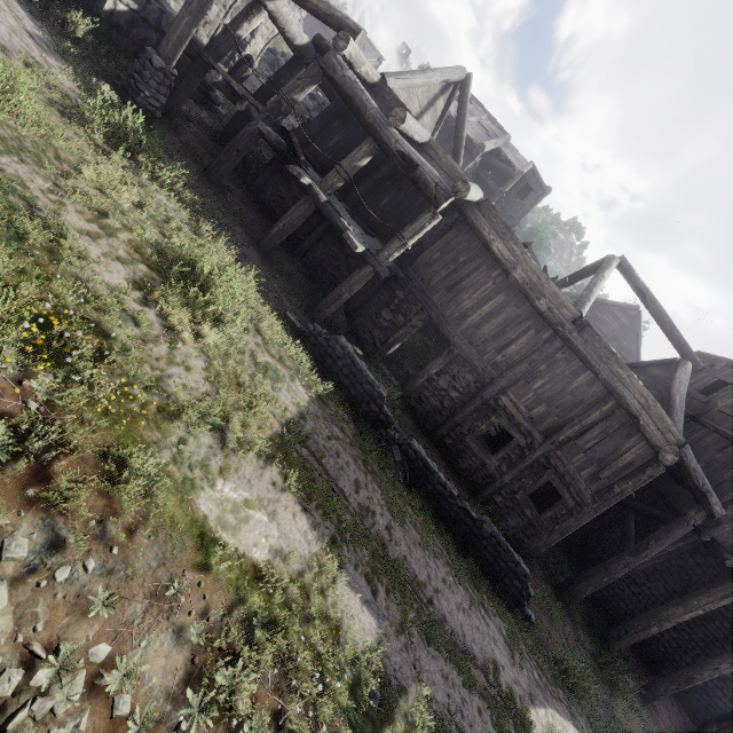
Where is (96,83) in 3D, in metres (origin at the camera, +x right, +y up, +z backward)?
(-5.54, 5.82, -7.53)

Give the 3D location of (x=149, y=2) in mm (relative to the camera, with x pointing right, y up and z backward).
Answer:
(-5672, 9503, -9578)

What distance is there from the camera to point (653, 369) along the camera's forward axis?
48.7 ft

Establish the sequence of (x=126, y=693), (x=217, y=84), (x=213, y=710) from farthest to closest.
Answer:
(x=217, y=84)
(x=213, y=710)
(x=126, y=693)

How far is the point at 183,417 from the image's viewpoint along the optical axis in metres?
4.37

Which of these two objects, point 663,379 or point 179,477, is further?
point 663,379

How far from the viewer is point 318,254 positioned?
11.8 metres

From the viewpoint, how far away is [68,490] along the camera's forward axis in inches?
126

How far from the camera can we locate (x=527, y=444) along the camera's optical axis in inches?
454

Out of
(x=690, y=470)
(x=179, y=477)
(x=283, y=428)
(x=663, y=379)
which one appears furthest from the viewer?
(x=663, y=379)

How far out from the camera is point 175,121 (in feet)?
34.1

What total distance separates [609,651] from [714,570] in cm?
529

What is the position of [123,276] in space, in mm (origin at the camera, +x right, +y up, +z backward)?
(-3377, 1248, -5086)

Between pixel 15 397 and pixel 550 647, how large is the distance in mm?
12240

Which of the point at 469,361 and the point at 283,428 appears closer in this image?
the point at 283,428

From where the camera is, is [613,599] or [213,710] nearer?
[213,710]

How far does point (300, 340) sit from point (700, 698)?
21240mm

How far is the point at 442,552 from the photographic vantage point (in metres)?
7.67

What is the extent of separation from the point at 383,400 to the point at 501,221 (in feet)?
20.9

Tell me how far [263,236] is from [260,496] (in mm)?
7375

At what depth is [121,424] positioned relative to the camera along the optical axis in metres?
3.89

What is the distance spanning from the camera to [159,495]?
3.75 m

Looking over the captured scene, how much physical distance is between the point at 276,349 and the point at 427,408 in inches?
246
